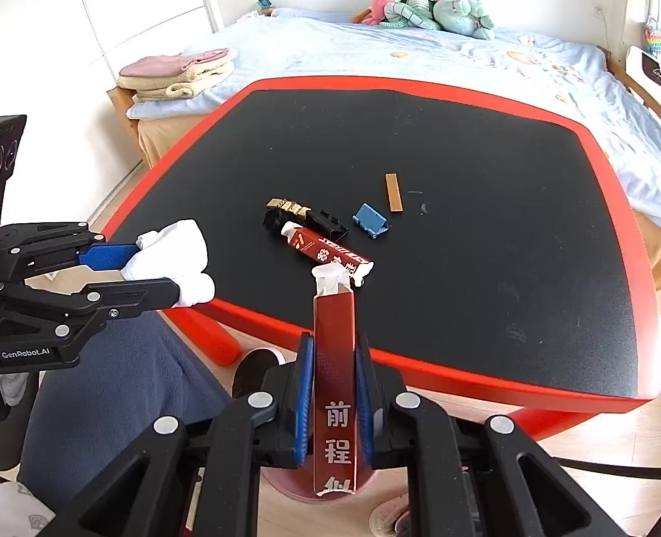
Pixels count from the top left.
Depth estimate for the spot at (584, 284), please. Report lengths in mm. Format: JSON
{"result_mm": 226}

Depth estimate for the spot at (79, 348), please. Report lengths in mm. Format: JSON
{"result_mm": 99}

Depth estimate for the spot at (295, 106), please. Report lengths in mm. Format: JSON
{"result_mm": 480}

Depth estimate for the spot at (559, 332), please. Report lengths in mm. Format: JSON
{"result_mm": 207}

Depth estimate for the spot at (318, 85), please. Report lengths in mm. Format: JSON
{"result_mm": 528}

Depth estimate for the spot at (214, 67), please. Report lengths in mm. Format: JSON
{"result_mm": 743}

